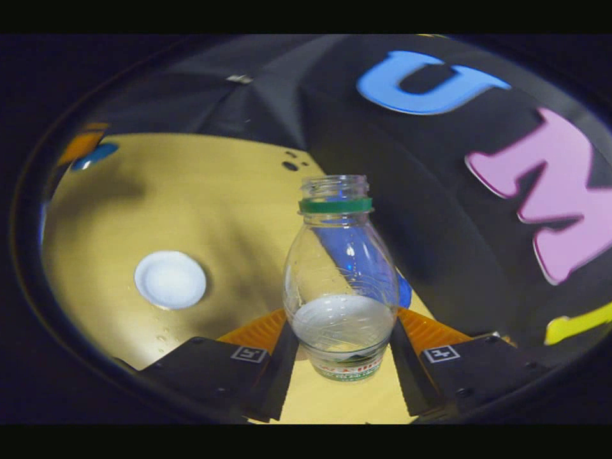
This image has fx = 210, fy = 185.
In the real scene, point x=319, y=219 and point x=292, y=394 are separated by 22.6 centimetres, point to point.
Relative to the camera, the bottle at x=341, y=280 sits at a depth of 8.8 centimetres.
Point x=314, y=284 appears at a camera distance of 9.1 centimetres.
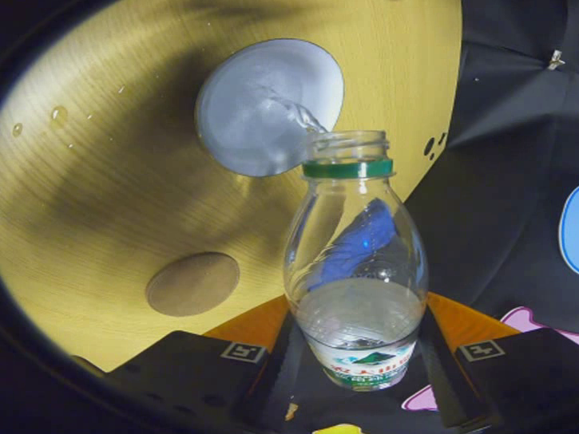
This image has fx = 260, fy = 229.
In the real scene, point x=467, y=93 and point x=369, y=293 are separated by 59.8 centimetres, point to point.
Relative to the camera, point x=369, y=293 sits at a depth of 8.8 centimetres.
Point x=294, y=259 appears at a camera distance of 10.2 centimetres.
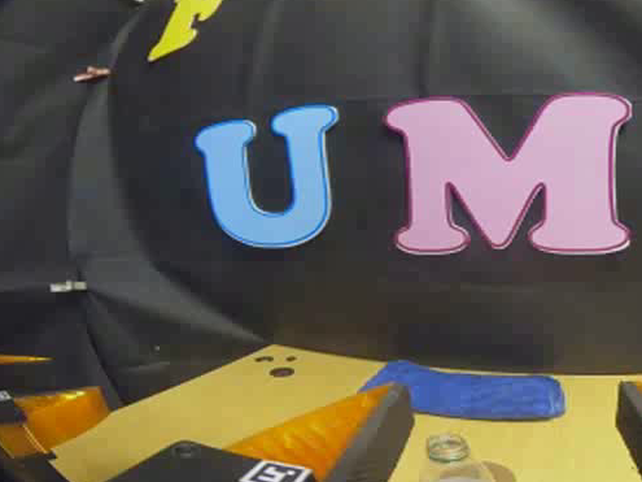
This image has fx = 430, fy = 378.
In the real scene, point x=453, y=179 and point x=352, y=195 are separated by 18.5 centimetres, point to point.
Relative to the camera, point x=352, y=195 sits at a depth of 74.1 centimetres.
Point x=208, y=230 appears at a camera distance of 92.4 centimetres.
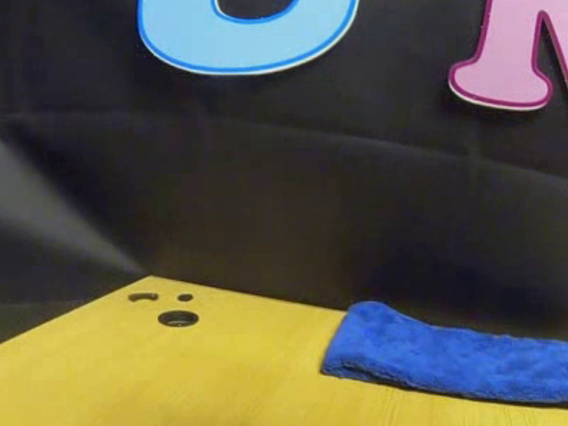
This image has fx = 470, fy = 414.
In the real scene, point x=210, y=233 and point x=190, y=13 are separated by 35.3 centimetres, point to point.
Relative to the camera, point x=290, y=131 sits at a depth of 56.9 centimetres.
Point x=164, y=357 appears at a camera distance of 48.0 centimetres.
